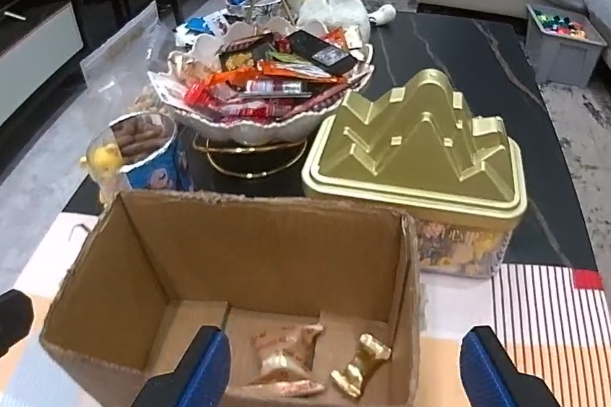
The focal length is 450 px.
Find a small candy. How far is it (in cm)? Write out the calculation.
Pixel: (373, 352)
Endpoints: (341, 391), (378, 341)
Size in pixels = √((378 - 341)² + (391 - 341)²) = 62 px
True size ≈ 5.3 cm
Depth = focal length × true size / size in pixels = 450 × 5.3 / 62 = 38.5 cm
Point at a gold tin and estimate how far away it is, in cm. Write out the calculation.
Pixel: (412, 147)
Endpoints: (338, 109), (517, 224)
Size in pixels = √((517 - 338)² + (224 - 109)²) = 213 px
True size ≈ 18.9 cm
Depth = focal length × true size / size in pixels = 450 × 18.9 / 213 = 39.9 cm
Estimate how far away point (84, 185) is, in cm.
55.8
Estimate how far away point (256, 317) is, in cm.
40.9
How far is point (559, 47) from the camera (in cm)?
141.9
